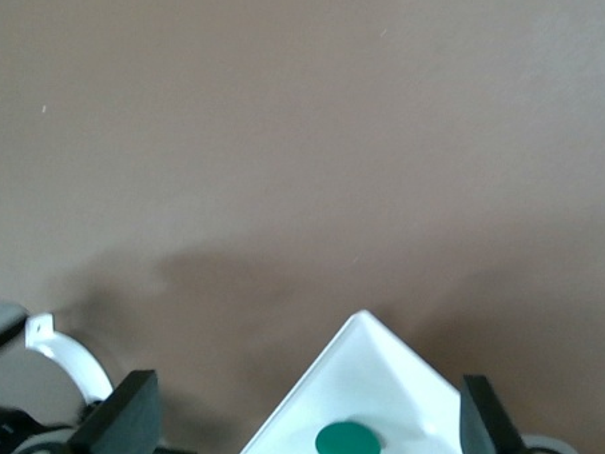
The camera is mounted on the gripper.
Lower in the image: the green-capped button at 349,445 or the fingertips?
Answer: the green-capped button at 349,445
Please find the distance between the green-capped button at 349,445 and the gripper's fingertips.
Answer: about 17 cm
